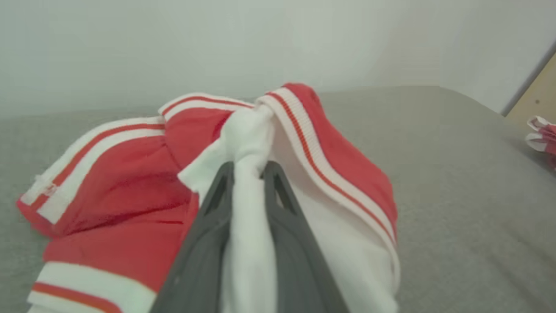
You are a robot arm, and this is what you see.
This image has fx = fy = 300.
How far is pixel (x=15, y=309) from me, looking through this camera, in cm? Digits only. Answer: 10.8
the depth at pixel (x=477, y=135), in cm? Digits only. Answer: 43.5
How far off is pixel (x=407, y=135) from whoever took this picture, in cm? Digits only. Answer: 36.6
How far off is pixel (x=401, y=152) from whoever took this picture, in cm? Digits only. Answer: 32.6
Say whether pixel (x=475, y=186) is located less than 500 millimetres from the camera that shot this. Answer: yep
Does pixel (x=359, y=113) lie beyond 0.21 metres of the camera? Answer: yep
